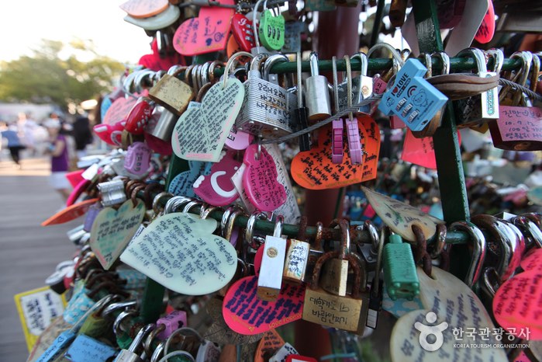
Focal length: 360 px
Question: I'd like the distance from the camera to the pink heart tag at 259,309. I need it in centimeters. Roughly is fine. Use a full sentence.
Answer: The depth of the pink heart tag at 259,309 is 29 centimetres.

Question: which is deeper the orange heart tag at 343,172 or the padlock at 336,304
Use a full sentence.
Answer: Between the orange heart tag at 343,172 and the padlock at 336,304, the object deeper in the scene is the orange heart tag.

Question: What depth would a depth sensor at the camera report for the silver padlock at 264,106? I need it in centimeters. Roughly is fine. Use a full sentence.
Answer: Seen from the camera, the silver padlock at 264,106 lies at a depth of 28 centimetres.

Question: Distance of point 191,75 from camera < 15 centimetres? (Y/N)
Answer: N

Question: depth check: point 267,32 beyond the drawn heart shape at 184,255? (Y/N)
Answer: Y

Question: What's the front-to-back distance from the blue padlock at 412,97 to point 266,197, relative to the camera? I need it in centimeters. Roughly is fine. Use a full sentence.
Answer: From the camera, point 266,197 is more distant than the blue padlock at 412,97 by 8 centimetres.

